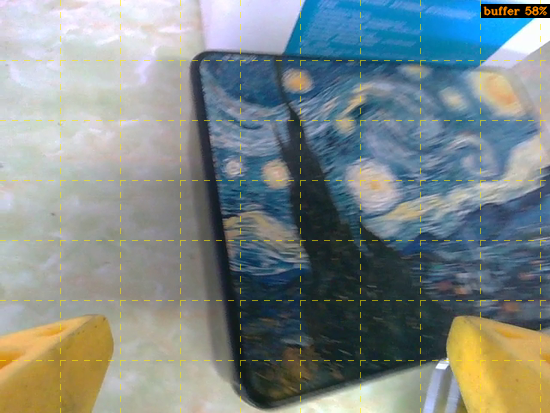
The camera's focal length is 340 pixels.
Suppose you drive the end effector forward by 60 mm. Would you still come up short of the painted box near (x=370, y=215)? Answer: yes
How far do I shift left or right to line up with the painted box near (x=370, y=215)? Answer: Close to 46 mm to the right.
